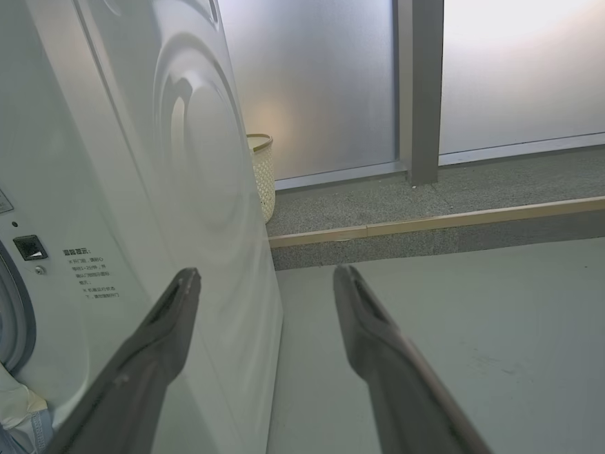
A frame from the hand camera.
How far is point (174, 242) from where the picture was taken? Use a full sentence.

Point (174, 242) lies at roughly 326 millimetres from the camera.

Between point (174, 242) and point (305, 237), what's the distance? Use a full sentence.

Measured point to point, point (174, 242) and point (305, 237) are 750 millimetres apart.

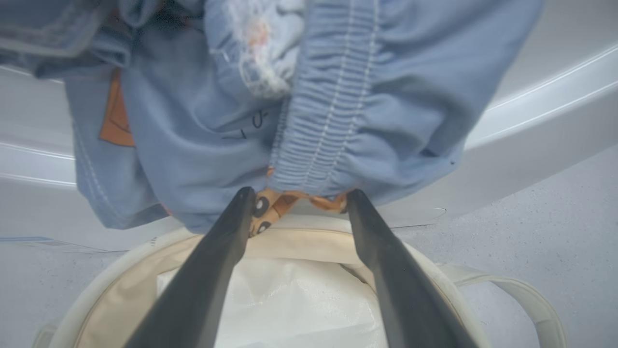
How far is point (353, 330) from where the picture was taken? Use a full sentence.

Point (353, 330) lies at roughly 261 millimetres from the camera.

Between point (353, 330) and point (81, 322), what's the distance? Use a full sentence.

Measured point to point, point (353, 330) and point (81, 322) are 258 millimetres apart.

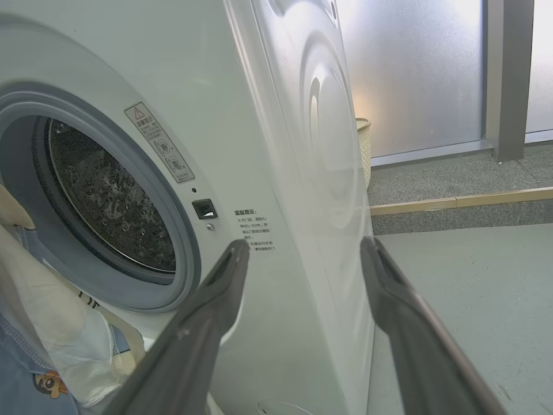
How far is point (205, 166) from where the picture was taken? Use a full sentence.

Point (205, 166) lies at roughly 273 millimetres from the camera.

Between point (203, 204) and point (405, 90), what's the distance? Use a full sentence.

Measured point to point, point (203, 204) and point (405, 90) are 1016 millimetres apart.

